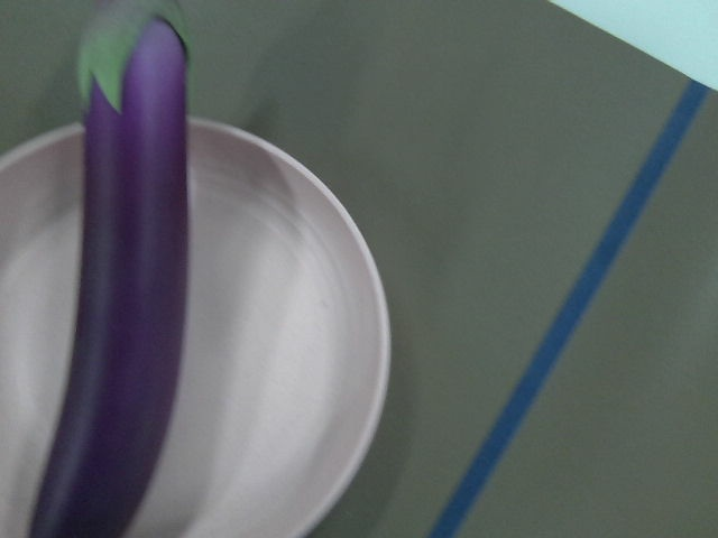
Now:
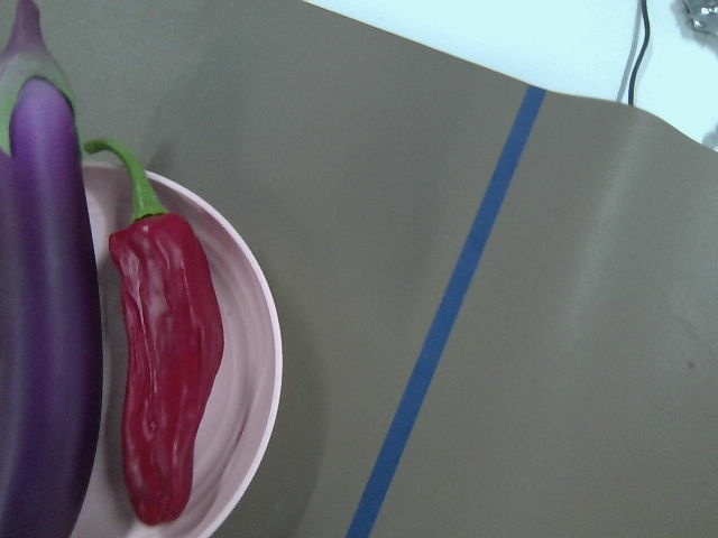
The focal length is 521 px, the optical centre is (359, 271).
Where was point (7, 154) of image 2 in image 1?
moved
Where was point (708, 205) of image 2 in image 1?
out of view
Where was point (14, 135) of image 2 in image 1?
moved
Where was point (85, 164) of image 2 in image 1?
moved
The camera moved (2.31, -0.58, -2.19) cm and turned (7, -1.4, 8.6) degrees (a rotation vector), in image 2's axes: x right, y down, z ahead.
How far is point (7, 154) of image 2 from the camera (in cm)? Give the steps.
Match in image 1: it moved, so can't triangulate
Depth ≈ 20.6 cm
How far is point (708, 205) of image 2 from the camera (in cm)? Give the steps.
Match in image 1: out of view, so can't triangulate
Depth ≈ 26.8 cm
